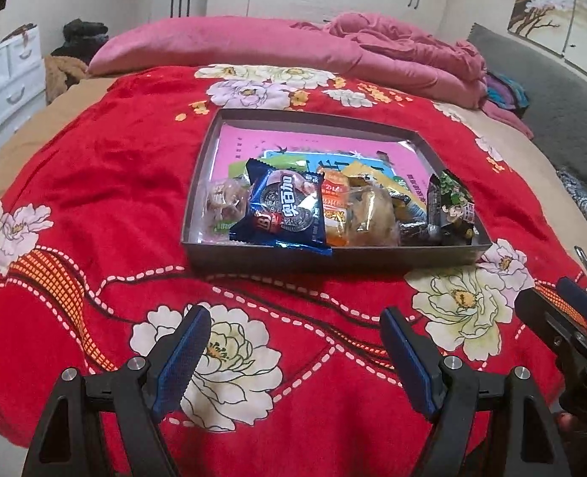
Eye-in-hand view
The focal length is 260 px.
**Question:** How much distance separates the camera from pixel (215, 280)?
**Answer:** roughly 19.1 centimetres

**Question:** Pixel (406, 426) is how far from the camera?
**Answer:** roughly 13.6 centimetres

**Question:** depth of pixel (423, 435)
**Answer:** roughly 13.2 centimetres

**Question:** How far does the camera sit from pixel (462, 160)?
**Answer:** roughly 37.5 centimetres

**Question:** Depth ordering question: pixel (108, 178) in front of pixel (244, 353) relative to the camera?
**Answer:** nope

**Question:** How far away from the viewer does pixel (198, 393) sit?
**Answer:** roughly 13.4 centimetres

